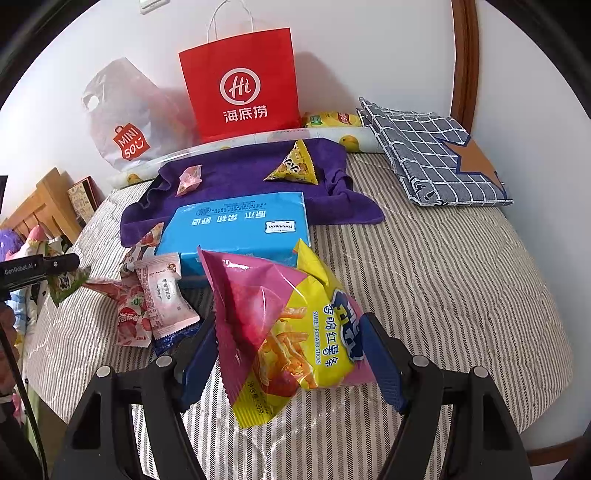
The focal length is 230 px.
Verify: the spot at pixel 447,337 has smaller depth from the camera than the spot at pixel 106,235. yes
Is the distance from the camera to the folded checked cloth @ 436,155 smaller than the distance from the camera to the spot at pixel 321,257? no
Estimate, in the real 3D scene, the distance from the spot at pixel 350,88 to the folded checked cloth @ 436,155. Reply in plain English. I'd say 28.8 cm.
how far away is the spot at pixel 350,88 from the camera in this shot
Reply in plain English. I'd estimate 44.5 cm.
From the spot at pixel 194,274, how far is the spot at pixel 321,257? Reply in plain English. I'd say 13.7 cm.
